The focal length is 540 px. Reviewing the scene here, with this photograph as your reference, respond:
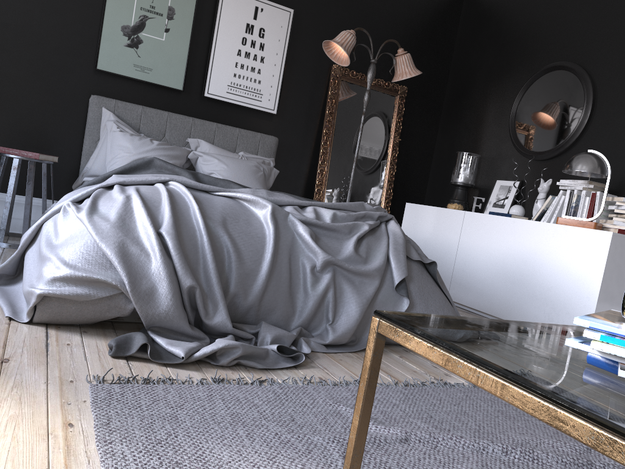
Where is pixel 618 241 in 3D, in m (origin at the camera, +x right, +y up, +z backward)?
(2.13, 0.03, -3.76)

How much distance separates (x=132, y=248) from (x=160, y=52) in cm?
319

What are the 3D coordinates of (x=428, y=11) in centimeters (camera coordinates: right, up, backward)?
(133, 269, -621)

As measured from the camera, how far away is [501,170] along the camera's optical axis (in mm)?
5561

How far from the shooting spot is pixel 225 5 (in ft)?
16.9

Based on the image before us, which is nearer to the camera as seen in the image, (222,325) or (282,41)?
(222,325)

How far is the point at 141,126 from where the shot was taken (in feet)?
16.0

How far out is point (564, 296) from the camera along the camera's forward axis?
13.1 feet

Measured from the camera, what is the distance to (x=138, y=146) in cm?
441

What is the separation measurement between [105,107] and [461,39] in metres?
4.10

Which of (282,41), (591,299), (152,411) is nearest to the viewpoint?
(152,411)

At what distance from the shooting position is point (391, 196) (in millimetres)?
6194

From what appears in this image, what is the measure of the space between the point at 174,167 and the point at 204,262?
0.89 meters

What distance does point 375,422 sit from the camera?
6.19ft

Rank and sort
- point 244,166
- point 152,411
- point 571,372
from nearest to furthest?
point 571,372
point 152,411
point 244,166

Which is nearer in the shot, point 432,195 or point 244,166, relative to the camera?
point 244,166

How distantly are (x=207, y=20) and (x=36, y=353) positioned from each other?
4040mm

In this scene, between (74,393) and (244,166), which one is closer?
(74,393)

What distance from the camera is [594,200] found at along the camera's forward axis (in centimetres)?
420

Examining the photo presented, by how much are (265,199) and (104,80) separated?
2.82 meters

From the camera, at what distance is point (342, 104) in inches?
230

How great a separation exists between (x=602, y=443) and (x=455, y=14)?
665 centimetres

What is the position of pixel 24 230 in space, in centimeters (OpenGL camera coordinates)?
(-212, 11, -400)
